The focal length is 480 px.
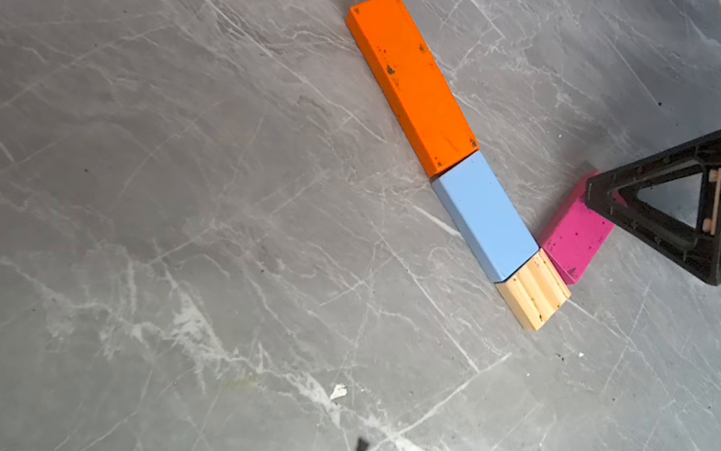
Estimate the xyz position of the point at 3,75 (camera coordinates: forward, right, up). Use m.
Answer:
(0.231, -0.137, 0.057)

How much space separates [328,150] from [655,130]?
8.49 inches

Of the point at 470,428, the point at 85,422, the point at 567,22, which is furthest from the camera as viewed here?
the point at 567,22

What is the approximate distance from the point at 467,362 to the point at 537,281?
5.4 centimetres

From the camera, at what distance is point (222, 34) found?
248mm

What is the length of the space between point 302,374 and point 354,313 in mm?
33

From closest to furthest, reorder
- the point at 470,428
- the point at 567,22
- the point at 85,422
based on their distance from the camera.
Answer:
the point at 85,422 → the point at 470,428 → the point at 567,22

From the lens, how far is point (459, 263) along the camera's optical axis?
0.25 metres

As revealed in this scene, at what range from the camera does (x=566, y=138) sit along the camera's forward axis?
275mm

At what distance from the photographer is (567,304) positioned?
0.26m

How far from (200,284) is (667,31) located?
1.083ft

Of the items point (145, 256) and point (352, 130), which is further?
point (352, 130)

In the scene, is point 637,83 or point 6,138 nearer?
point 6,138

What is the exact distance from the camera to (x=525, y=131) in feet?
0.89

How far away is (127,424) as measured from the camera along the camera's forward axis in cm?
22.0

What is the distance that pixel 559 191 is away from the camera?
0.27 m

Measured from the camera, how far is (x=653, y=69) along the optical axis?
296mm

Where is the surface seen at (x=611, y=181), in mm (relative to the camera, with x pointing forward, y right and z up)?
(232, 131, 22)

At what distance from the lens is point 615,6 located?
0.975ft

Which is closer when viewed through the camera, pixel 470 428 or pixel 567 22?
pixel 470 428

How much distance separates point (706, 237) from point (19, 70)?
0.30m

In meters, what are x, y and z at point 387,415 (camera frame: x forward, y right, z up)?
(0.236, 0.015, -0.085)

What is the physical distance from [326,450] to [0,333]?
5.12 inches
